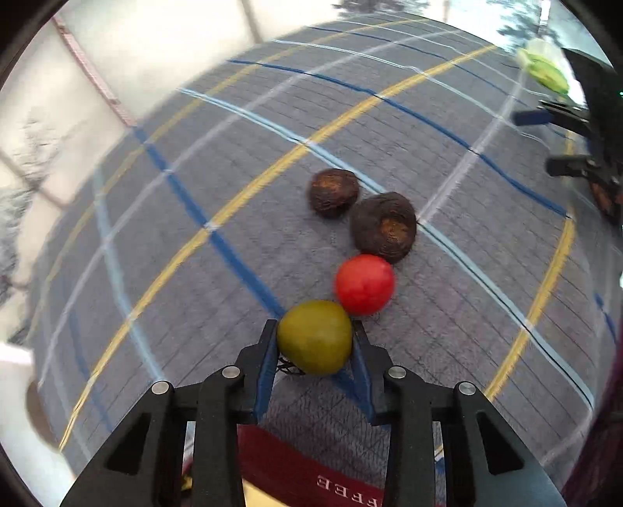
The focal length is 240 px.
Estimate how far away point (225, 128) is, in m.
0.211
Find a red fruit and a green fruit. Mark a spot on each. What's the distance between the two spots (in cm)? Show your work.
Red fruit: at (364, 280), depth ≈ 11.2 cm
Green fruit: at (314, 333), depth ≈ 10.2 cm
Difference across the image ≈ 3.3 cm
Depth difference = 11.2 - 10.2 = 1.0 cm
Straight-line distance = sqrt(difference across the image^2 + depth difference^2) = sqrt(3.3^2 + 1.0^2) = 3.4 cm
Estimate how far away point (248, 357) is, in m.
0.088
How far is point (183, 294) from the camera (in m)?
0.153
